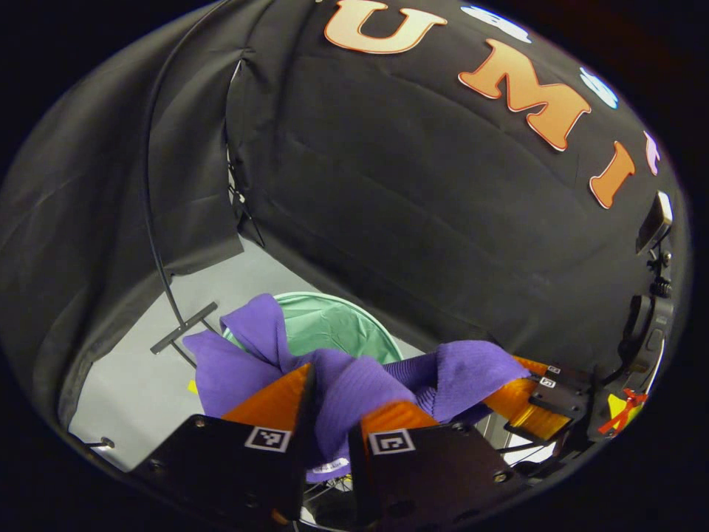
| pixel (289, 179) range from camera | 81 cm |
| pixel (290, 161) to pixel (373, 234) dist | 44 cm |
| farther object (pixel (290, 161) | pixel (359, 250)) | Pixel (359, 250) |
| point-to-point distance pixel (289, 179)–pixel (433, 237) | 58 cm |
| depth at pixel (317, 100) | 57 cm |
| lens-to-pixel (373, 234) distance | 88 cm |
